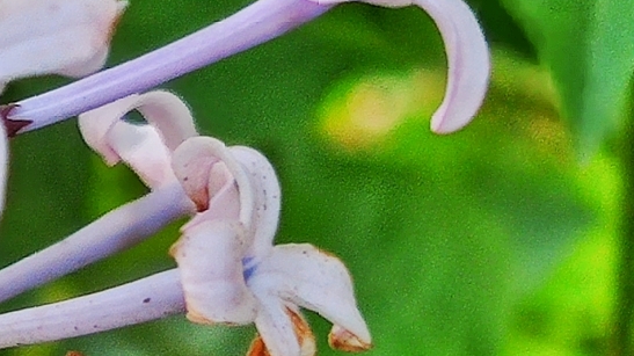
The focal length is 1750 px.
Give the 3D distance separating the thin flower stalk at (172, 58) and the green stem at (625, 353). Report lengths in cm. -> 4.1cm
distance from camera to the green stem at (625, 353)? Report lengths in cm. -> 9.0cm
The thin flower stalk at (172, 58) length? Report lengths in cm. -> 1.2cm
